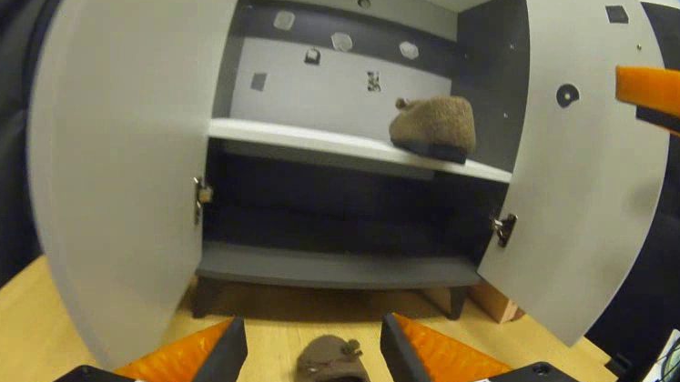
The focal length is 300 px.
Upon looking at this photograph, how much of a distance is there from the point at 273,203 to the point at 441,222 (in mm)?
357

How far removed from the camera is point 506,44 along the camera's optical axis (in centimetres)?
43.0

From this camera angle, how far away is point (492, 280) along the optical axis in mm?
392

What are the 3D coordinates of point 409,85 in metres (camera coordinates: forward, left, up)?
(0.652, -0.173, 0.290)

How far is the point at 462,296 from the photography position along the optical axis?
460mm

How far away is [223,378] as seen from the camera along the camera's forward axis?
94 millimetres

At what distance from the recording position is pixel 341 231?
51.7 cm

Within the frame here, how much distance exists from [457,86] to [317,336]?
25.11 inches

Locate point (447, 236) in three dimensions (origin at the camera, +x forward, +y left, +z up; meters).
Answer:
(0.564, -0.222, -0.106)

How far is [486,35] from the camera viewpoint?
485 millimetres

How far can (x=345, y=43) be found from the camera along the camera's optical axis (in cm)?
58.3

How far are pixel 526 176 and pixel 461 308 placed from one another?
28.8 cm

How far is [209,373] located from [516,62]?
0.60 meters

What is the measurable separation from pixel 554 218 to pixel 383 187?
37.9cm

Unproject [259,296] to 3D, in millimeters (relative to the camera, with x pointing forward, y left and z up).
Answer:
(456, 134, -206)

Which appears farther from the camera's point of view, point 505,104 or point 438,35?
point 438,35

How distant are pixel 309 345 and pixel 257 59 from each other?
620 millimetres

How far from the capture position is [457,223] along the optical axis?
1.792 feet

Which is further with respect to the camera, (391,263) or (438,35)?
(438,35)

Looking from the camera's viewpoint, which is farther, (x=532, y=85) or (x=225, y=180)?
(x=225, y=180)

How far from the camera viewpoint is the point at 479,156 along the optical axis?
52.2 cm
